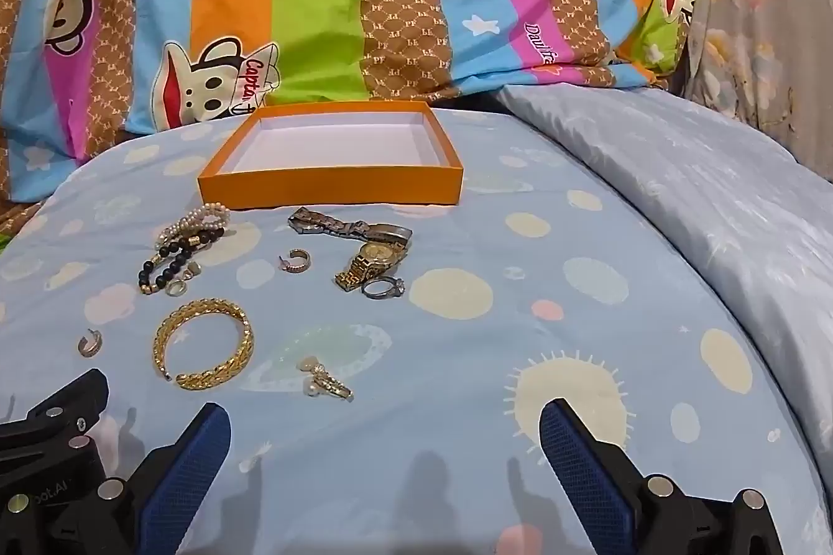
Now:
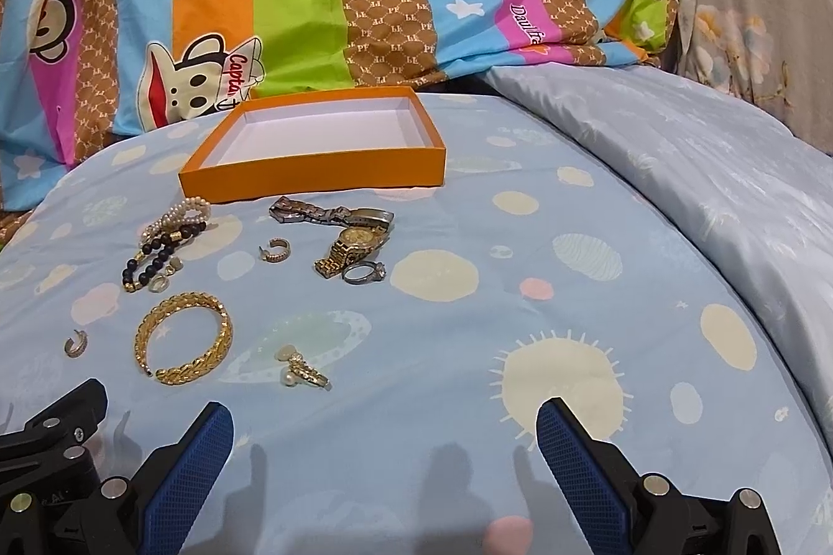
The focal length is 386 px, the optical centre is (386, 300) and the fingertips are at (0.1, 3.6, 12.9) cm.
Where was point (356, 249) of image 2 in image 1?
[376, 264]
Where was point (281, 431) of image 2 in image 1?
[298, 440]
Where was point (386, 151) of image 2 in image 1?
[404, 168]
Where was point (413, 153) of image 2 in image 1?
[431, 172]
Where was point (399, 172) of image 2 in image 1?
[416, 189]
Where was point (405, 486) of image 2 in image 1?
[420, 497]
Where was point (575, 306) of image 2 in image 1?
[583, 328]
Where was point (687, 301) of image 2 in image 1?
[688, 326]
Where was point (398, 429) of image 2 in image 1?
[415, 442]
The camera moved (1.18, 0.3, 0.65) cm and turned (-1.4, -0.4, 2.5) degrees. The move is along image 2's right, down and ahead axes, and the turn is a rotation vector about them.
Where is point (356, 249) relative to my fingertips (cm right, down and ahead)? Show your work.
In image 1: (376, 264)
Lens distortion: small
Without the rotation = (376, 264) rotated by (1.4, 0.4, -2.5) degrees = (377, 255)
Disparity in x = 377 − 356 = 21 px
Pixels from centre = 377 − 386 = -9 px
Depth = (focal length × move right − pixels from centre × move ahead) ÷ disparity = (386 × 1.18 − (-9) × 0.65) ÷ 21 = (455.48 − (-5.85)) ÷ 21 = 461.33 ÷ 21 = 22.0 cm
Right of the camera = (x − centre x) × depth ÷ focal length = (356 − 386) × 22.0 ÷ 386 = -1.7 cm
Down from the camera = (y − centre y) × depth ÷ focal length = (249 − 300) × 22.0 ÷ 386 = -2.9 cm
Offset = (right, down, depth) − fingertips = (-1.7, -2.9, 22.0) − (0.1, 3.6, 12.9) = (-1.8, -6.5, 9.1) cm
Would the fingertips close on that exact spot? no
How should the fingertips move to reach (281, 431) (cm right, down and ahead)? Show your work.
In image 1: (298, 440)
Lens distortion: too large to triangulate
Depth by eye ≈ 14.9 cm
Right of the camera ≈ -4.3 cm
Down from the camera ≈ 5.4 cm
Offset = (right, down, depth) − fingertips = (-4.3, 5.4, 14.9) − (0.1, 3.6, 12.9) = (-4.4, 1.8, 2.0) cm
Would the fingertips close on that exact spot? no
